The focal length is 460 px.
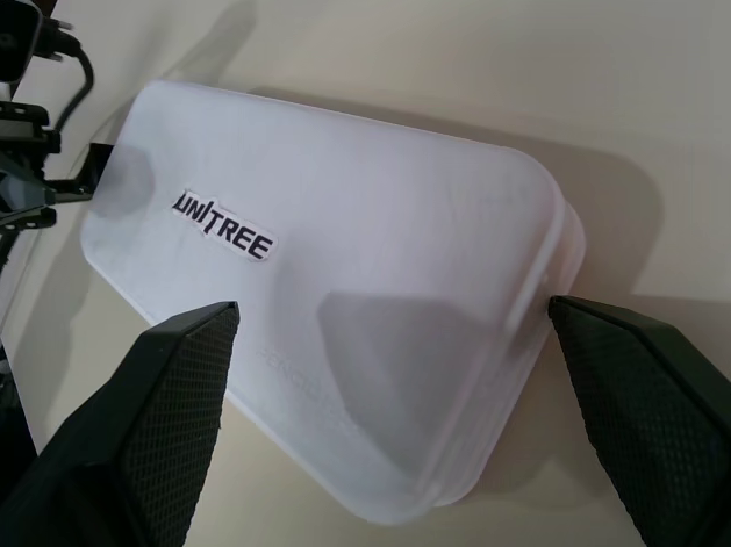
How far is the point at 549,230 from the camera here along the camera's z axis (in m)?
0.089

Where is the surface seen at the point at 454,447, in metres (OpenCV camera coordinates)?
(0.018, 0.034, 0.090)

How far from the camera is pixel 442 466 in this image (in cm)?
8.9

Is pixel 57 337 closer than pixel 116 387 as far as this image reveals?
No

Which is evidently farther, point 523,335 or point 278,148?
point 278,148

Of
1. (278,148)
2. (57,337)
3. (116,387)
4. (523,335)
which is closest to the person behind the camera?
(116,387)

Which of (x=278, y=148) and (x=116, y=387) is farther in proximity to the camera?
(x=278, y=148)

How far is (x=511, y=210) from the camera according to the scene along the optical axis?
3.61 inches

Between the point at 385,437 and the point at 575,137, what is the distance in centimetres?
8.3

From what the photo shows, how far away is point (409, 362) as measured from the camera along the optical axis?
3.77 inches

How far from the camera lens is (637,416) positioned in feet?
0.233

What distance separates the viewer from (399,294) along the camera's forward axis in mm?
101

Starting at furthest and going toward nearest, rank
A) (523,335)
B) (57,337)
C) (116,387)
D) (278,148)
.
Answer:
(57,337) > (278,148) > (523,335) > (116,387)

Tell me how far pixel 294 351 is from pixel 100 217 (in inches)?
6.30

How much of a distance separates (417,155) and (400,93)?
0.185 ft

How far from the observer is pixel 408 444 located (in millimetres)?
91

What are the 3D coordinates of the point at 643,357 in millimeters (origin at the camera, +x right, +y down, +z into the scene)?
(42, 13, 70)

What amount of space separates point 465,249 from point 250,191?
0.258ft

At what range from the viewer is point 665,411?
0.065m

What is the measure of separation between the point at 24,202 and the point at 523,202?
0.235m

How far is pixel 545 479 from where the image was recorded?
0.096 m

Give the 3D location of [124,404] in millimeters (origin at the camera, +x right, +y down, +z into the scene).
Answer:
(-32, 18, 61)

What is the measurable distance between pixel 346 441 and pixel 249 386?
3.5 centimetres
